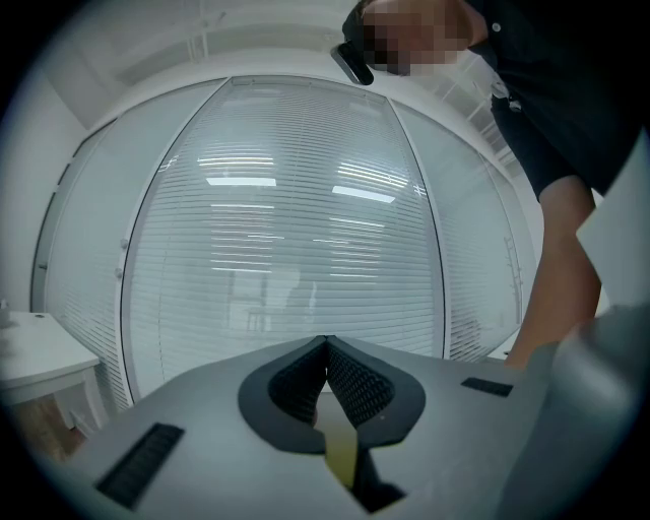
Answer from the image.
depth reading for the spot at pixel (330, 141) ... 51 cm
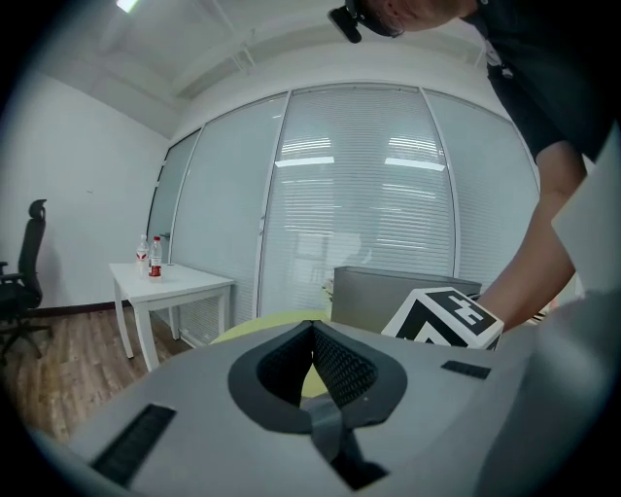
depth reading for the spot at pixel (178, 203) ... 113 cm
